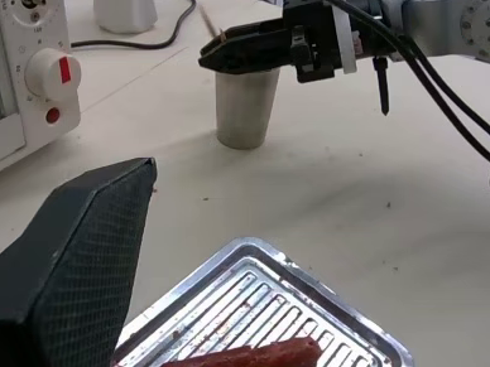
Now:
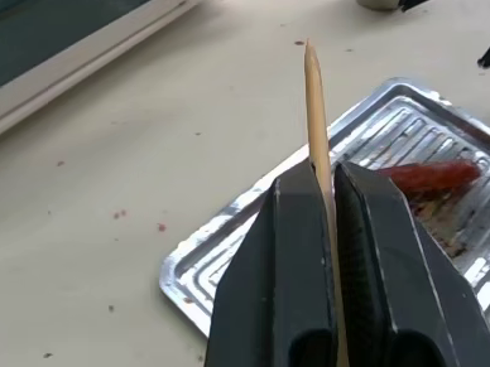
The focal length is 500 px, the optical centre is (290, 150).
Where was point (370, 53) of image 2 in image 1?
[225, 202]
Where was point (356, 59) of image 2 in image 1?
[209, 210]
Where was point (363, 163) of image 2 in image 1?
[195, 341]
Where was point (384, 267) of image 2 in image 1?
on the gripper
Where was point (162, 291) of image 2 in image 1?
out of view
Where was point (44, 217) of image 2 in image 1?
out of view
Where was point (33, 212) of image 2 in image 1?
out of view
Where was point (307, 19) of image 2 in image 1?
[166, 162]
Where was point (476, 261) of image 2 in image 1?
out of view
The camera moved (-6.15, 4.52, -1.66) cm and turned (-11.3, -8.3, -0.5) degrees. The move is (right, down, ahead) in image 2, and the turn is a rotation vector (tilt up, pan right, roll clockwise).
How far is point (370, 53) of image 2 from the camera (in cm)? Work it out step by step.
Match in image 1: (225, 202)
Lens distortion: small
Corrected for the turn = (225, 202) rotated by (11.3, 8.3, 0.5) degrees = (298, 103)
Shift in x = 298 − 370 = -72 px
Pixels from centre = 298 − 290 = 8 px
Depth = (focal length × move right − pixels from centre × move ahead) ÷ shift = (500 × (-6.15) − 8 × (-1.66)) ÷ (-72) = (-3075 − (-13.28)) ÷ (-72) = -3061.72 ÷ (-72) = 42.5 cm
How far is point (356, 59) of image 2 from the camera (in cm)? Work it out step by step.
Match in image 1: (209, 210)
Lens distortion: small
Corrected for the turn = (209, 210) rotated by (11.3, 8.3, 0.5) degrees = (282, 110)
Shift in x = 282 − 356 = -74 px
Pixels from centre = 282 − 290 = -8 px
Depth = (focal length × move right − pixels from centre × move ahead) ÷ shift = (500 × (-6.15) − (-8) × (-1.66)) ÷ (-74) = (-3075 − 13.28) ÷ (-74) = -3088.28 ÷ (-74) = 41.7 cm
